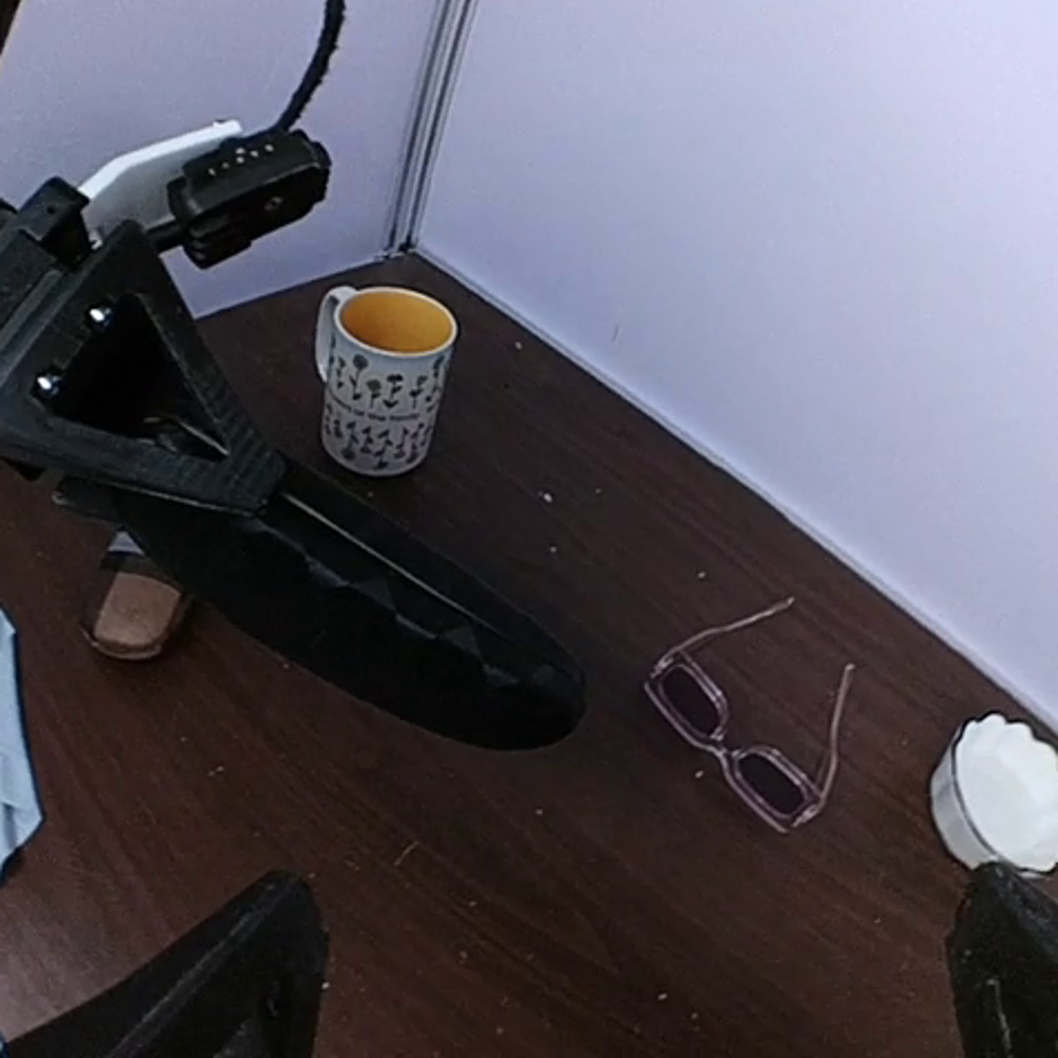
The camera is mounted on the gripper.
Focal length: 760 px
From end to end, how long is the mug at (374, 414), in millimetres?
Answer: Around 140 millimetres long.
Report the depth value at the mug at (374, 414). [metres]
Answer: The camera is 0.507 metres from the mug at (374, 414).
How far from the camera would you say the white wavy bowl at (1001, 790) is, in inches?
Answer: Approximately 21.0 inches.
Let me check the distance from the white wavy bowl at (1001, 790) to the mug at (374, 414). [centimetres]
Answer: About 56.3 centimetres, straight-line.
